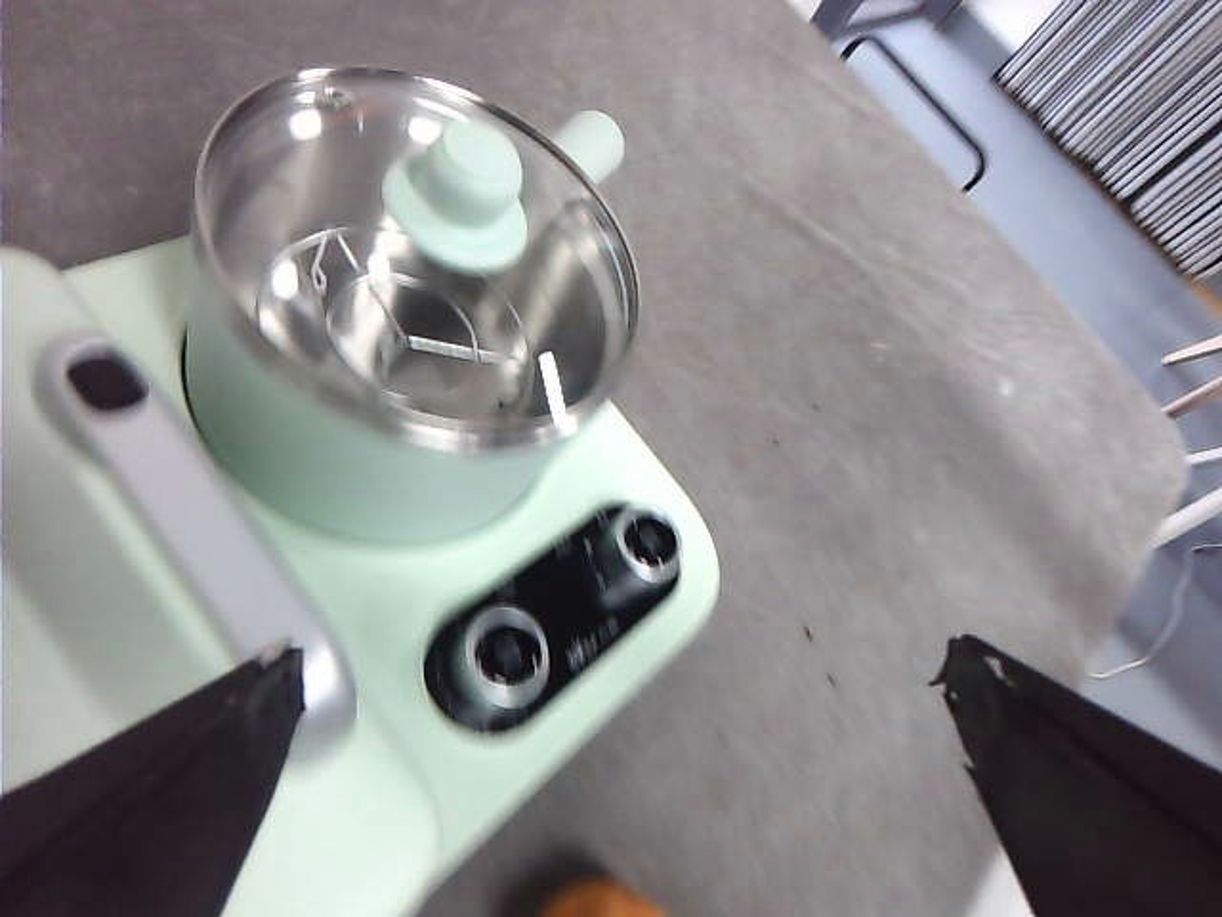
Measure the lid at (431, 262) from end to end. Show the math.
True size: about 15.7 cm
Opposite edges: (194, 214), (636, 304)
Apparent size = sqrt((636 - 194)^2 + (304 - 214)^2) = 451 px
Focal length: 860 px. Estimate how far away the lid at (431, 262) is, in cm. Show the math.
Distance from the camera = focal length * true size / apparent size = 860 * 15.7 / 451 = 29.9 cm
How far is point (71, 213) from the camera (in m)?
0.40
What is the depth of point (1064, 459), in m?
0.68
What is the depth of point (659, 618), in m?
0.38
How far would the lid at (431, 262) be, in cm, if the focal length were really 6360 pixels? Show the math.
Distance from the camera = focal length * true size / apparent size = 6360 * 15.7 / 451 = 221.4 cm
